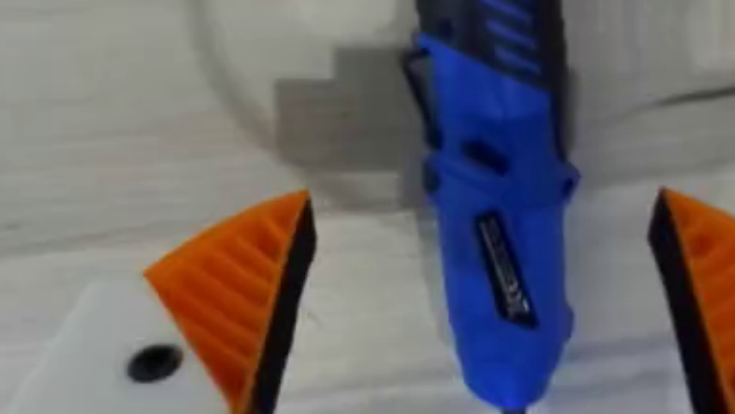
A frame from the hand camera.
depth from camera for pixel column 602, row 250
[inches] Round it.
11
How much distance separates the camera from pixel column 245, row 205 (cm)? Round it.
29
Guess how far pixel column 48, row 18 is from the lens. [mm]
258
